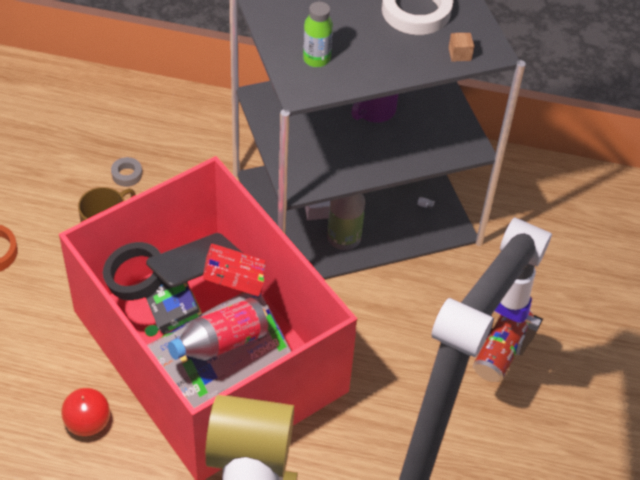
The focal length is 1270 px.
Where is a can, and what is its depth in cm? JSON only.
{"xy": [499, 349], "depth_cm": 203.1}
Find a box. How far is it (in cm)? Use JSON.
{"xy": [234, 270], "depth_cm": 201.9}
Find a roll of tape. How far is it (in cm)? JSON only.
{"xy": [119, 260], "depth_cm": 210.3}
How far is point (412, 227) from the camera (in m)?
2.336
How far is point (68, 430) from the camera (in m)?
2.062
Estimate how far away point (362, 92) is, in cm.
191.5
